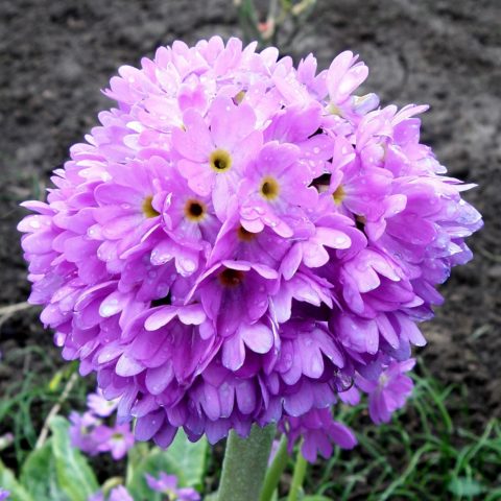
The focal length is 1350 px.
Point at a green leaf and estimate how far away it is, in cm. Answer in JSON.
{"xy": [189, 459], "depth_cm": 30.9}
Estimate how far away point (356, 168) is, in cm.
20.3
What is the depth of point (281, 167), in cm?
19.8
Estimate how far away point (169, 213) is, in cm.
19.7
